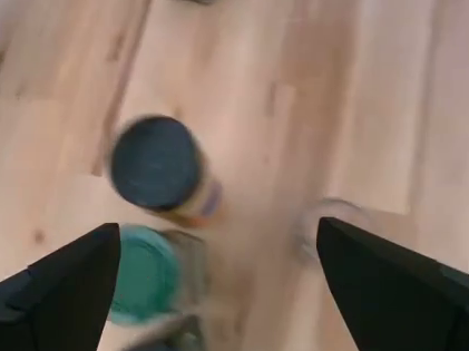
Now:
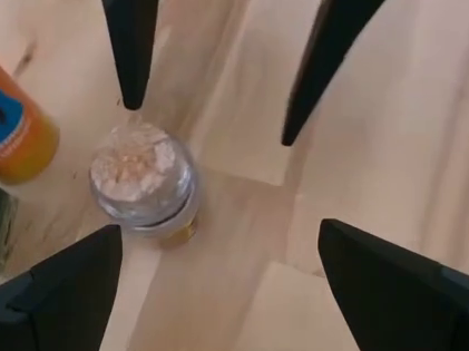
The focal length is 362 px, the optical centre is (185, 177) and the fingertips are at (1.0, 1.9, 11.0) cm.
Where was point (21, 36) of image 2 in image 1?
[166, 105]
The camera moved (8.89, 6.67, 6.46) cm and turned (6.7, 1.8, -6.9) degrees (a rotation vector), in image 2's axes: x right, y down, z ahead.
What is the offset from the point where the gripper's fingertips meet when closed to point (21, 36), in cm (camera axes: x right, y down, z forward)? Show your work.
In image 1: (166, 105)
Lens distortion: small
With the camera's turn undone = (166, 105) rotated by (-6.7, -1.8, 6.9) degrees = (161, 146)
Parallax in x = 161 - 21 = 140 px
Pixels from centre = 161 - 185 = -24 px
Depth = (focal length * move right - pixels from centre * move ahead) / parallax = (362 * 8.89 - (-24) * 6.46) / 140 = (3218.18 - (-155.04)) / 140 = 3373.22 / 140 = 24.1 cm
Right of the camera = (x - centre x) * depth / focal length = (21 - 185) * 24.1 / 362 = -10.9 cm
Down from the camera = (y - centre y) * depth / focal length = (36 - 177) * 24.1 / 362 = -9.4 cm
From the fingertips = (right, down, depth) - fingertips = (-10.9, -9.4, 24.1) - (1.0, 1.9, 11.0) = (-11.9, -11.3, 13.1) cm
Between the fingers? no
